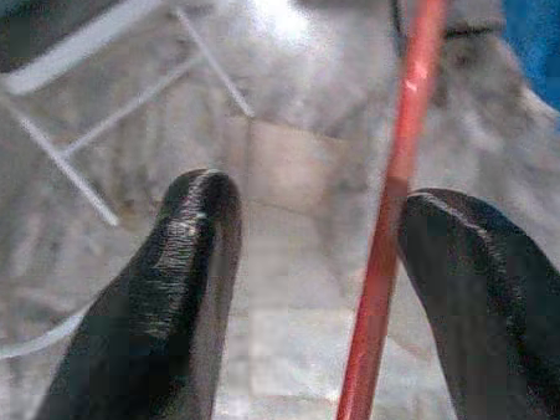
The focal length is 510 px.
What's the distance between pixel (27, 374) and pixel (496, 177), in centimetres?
94.6 cm

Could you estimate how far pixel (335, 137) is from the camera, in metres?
1.090 m

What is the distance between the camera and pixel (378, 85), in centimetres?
114.6 cm

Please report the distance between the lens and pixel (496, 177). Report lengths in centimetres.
93.2 cm

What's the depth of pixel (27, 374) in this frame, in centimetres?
95.9 cm

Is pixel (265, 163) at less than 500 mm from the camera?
No

